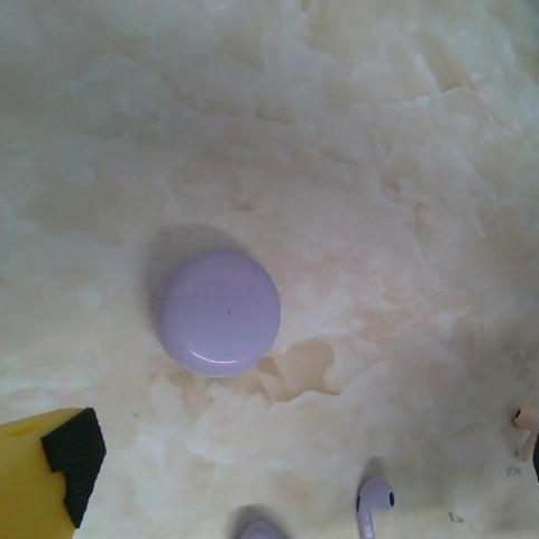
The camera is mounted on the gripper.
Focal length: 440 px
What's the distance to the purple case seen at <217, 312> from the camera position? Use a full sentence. Measured from the camera, the purple case seen at <217, 312> is 16.3 cm away.
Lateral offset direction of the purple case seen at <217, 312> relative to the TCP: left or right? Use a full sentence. For alignment with the purple case seen at <217, 312>, the direction of travel is left.
